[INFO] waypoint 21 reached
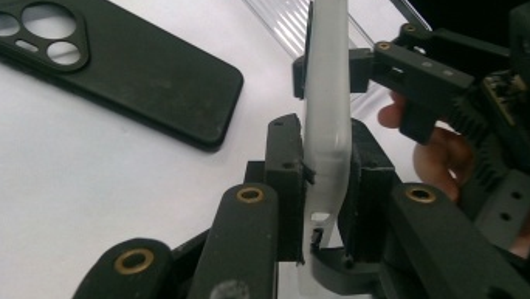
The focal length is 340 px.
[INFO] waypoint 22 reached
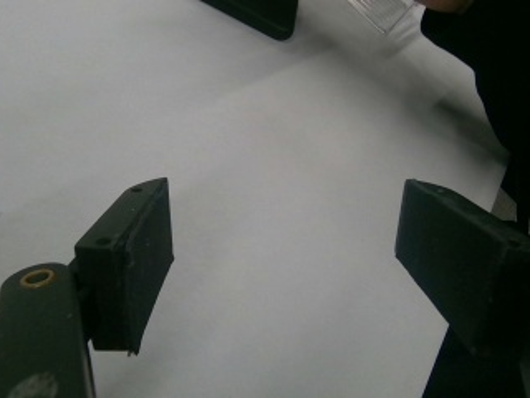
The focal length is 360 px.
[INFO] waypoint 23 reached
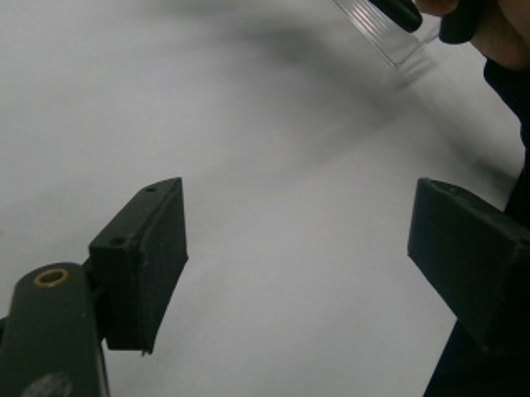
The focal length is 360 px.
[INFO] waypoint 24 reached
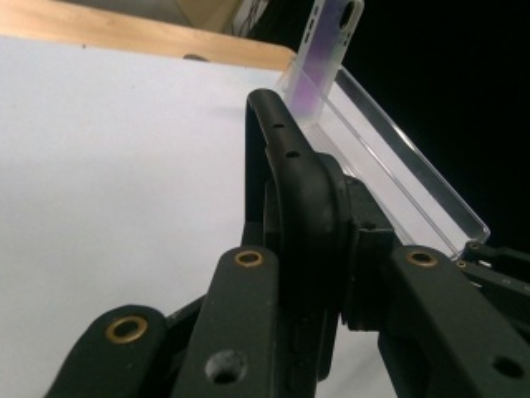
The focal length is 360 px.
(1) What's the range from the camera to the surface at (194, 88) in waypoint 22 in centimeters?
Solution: 20.9 centimeters
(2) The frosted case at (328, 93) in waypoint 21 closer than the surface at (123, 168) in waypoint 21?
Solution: yes
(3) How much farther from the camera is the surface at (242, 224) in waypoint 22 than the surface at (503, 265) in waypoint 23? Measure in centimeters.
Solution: 10.7 centimeters
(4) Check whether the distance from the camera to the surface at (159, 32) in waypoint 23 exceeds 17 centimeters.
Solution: yes
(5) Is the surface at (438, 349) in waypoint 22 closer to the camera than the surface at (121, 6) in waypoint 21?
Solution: yes
